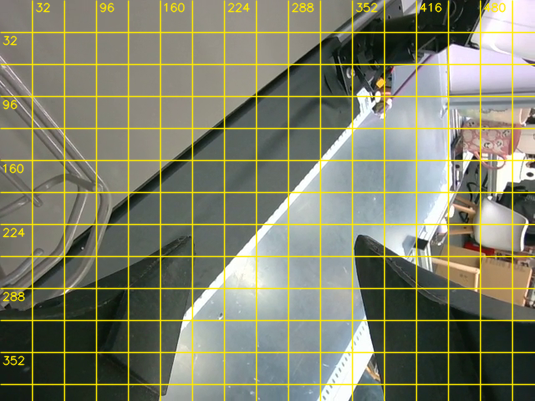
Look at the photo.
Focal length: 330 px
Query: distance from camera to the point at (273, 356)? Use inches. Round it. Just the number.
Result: 17
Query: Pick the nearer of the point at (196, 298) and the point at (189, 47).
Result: point at (189, 47)
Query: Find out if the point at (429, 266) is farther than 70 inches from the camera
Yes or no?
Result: No
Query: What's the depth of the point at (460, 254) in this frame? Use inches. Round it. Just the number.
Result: 145
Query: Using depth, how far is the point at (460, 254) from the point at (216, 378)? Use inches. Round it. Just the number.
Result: 158
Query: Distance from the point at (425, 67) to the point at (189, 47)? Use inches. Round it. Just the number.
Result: 21
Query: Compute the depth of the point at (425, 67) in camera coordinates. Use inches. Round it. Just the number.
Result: 25
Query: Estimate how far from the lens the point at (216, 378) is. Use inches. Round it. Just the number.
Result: 14
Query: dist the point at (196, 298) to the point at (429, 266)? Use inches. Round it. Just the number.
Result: 26
